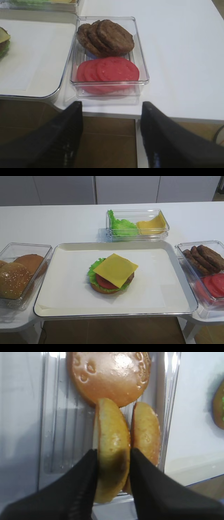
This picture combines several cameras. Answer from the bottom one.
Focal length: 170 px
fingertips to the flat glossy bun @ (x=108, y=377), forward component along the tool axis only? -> 78 mm.
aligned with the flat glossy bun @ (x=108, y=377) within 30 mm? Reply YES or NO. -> NO.
